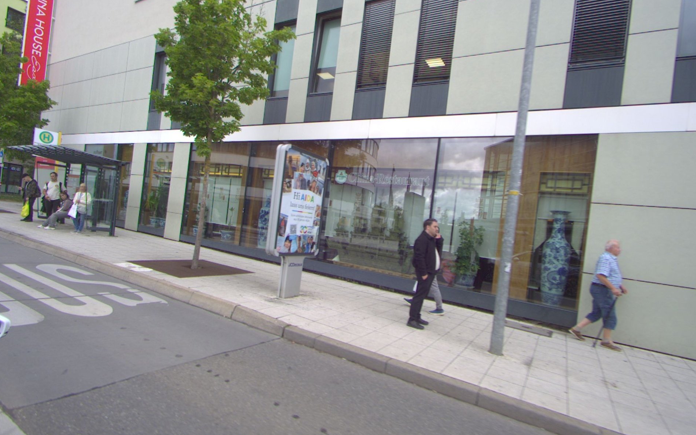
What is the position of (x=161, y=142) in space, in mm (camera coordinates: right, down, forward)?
(-7032, -2723, 13816)

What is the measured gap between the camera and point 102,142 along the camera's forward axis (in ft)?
53.0

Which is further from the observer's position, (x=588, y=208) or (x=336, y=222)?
(x=336, y=222)

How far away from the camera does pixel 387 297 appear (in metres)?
7.83

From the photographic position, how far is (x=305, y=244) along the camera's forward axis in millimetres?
6649

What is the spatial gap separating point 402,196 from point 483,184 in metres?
1.96

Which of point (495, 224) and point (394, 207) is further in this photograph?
point (394, 207)

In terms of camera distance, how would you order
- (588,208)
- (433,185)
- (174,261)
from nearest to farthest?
(588,208) < (433,185) < (174,261)

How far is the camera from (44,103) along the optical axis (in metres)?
16.6

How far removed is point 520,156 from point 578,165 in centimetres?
295

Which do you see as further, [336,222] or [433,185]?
[336,222]

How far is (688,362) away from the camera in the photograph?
5.56 m

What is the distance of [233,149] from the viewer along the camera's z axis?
12.0m

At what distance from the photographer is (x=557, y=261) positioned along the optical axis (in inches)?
270

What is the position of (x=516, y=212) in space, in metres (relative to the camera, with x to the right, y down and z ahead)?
(2.24, -0.06, 4.83)

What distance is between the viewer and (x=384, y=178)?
356 inches

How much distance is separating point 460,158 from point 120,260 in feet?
25.9

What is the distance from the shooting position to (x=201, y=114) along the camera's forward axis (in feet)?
26.7

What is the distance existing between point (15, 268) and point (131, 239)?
5.30 meters

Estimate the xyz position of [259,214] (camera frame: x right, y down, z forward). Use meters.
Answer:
(-2.83, -0.08, 11.59)

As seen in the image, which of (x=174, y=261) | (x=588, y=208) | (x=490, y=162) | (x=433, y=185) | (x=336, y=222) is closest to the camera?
(x=588, y=208)

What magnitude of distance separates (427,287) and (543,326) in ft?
9.89

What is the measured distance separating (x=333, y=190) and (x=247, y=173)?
10.1 ft
